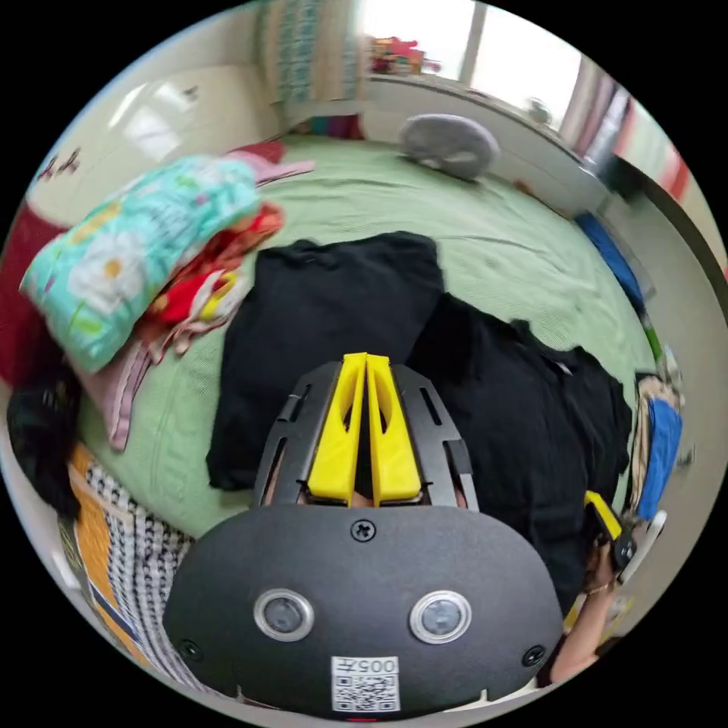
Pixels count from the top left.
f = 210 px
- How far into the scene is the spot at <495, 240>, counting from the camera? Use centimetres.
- I'd say 47.9 cm.
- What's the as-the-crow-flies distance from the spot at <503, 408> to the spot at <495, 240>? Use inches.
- It's about 19.4 in.
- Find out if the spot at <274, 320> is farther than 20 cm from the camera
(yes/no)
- Yes
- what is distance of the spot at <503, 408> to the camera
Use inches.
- 11.8 in.
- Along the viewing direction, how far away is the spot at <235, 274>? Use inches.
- 13.1 in from the camera.
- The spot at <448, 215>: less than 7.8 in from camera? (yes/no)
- No
